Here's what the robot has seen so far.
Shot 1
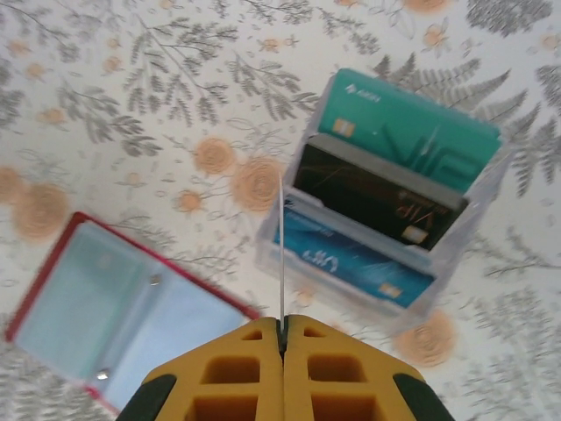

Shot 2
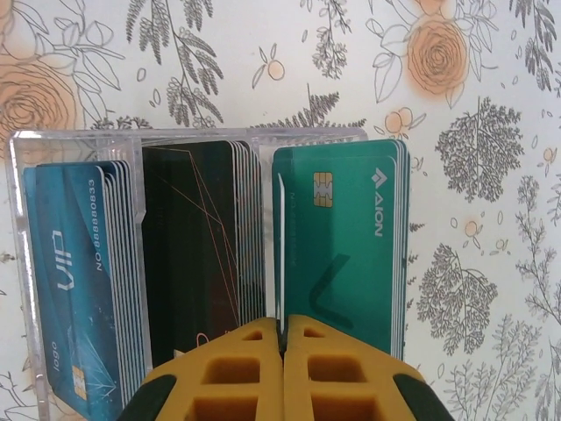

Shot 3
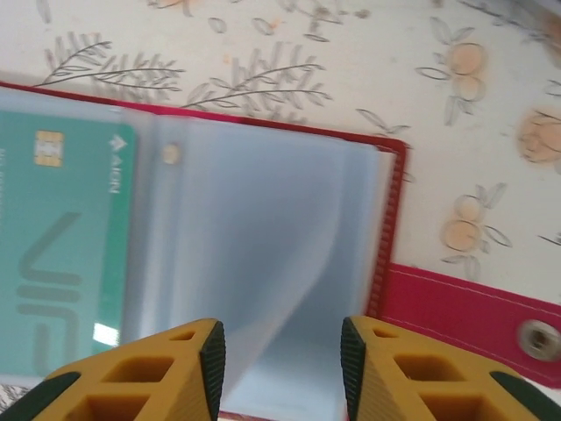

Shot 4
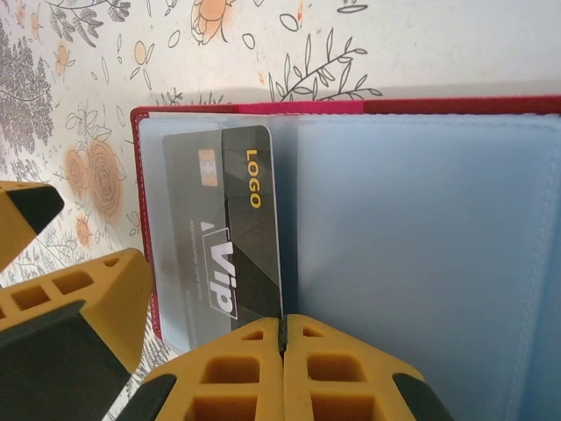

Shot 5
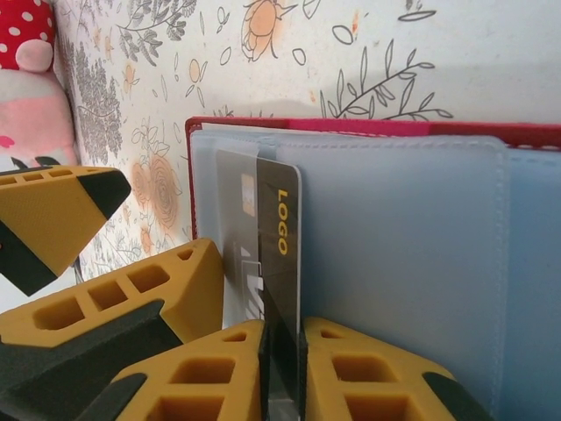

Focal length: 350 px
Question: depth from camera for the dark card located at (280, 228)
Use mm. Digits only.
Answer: 90

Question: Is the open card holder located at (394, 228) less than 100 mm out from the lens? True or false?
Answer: True.

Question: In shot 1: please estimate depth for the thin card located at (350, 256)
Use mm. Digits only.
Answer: 194

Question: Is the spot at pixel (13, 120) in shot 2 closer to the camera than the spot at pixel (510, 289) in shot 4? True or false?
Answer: False.

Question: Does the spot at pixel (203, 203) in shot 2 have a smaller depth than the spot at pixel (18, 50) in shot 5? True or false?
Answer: True.

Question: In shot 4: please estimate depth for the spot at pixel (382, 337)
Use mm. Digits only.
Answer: 84

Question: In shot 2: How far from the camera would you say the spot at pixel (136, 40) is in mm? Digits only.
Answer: 139

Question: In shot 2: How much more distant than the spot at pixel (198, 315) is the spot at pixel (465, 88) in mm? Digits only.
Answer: 84

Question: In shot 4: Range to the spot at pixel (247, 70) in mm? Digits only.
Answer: 105

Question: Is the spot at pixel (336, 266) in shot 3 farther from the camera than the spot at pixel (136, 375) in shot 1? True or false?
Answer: False.

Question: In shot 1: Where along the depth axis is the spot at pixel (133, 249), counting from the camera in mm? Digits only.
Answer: 243

